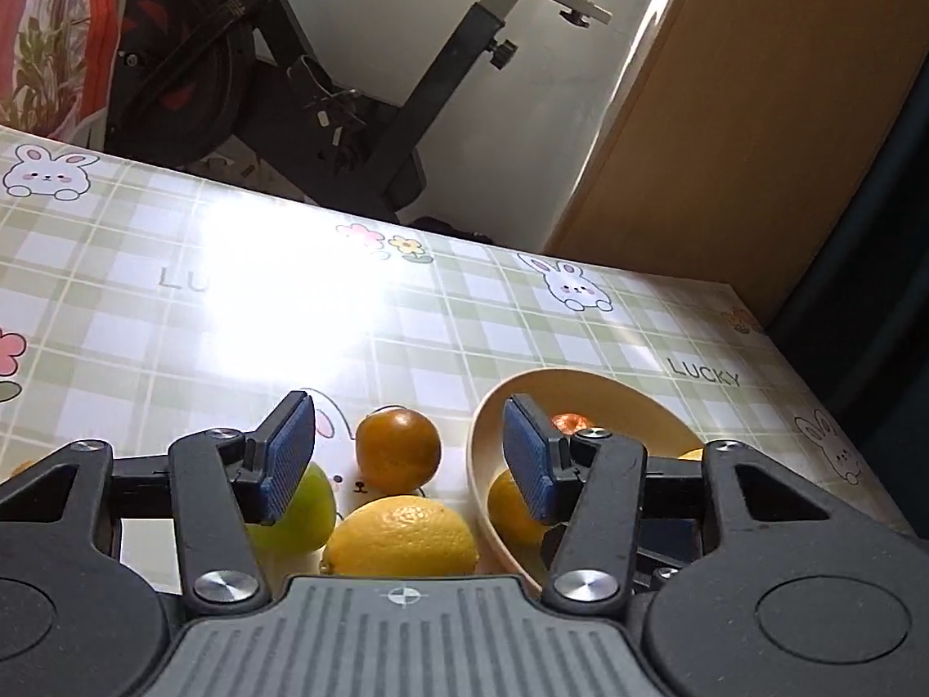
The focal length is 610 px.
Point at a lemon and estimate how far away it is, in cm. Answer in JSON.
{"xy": [401, 533], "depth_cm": 21.7}
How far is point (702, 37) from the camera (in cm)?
58.7
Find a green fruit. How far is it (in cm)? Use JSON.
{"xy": [306, 523], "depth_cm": 23.1}
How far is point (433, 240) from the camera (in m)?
0.526
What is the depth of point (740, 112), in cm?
60.7
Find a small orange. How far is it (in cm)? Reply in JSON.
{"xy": [397, 442], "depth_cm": 28.0}
